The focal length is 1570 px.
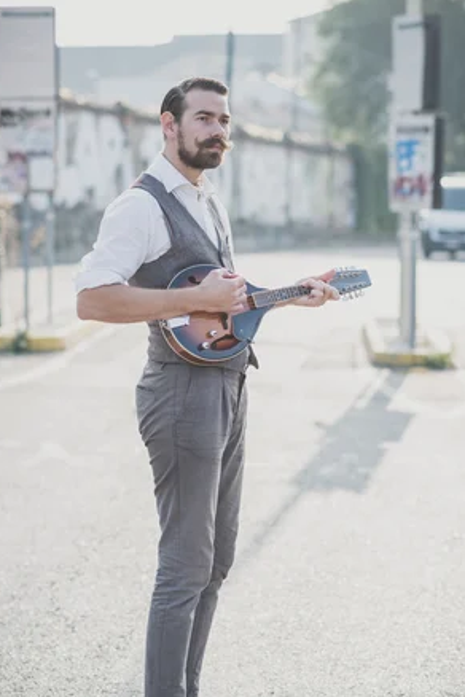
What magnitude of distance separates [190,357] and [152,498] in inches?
157

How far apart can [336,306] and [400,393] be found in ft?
29.6

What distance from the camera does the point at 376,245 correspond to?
165 ft

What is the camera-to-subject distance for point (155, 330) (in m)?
4.22

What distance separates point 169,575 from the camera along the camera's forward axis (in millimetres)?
4231

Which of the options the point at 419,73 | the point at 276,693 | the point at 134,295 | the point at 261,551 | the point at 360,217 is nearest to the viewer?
the point at 134,295

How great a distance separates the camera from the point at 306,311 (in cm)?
2003

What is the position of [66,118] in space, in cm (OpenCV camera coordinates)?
(-380, -525, 3587)

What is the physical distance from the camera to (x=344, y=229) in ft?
188

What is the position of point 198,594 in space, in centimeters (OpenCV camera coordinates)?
(-9, 67, 426)

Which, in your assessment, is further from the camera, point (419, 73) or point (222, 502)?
point (419, 73)

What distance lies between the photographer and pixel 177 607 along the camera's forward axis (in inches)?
166

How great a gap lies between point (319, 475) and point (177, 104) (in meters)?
4.83

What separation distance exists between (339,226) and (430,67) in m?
44.8

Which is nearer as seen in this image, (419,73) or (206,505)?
(206,505)

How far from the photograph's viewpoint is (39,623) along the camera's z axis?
5727mm

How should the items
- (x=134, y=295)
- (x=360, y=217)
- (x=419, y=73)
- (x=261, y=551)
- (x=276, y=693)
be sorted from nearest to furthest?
(x=134, y=295)
(x=276, y=693)
(x=261, y=551)
(x=419, y=73)
(x=360, y=217)

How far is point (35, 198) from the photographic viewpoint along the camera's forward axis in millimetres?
33958

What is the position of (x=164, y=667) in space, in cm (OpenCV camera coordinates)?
(-18, 86, 421)

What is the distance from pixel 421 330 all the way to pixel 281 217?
118ft

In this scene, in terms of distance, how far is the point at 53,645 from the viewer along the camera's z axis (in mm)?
5431

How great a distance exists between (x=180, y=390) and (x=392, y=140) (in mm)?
10936

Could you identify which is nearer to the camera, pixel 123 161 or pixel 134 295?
pixel 134 295
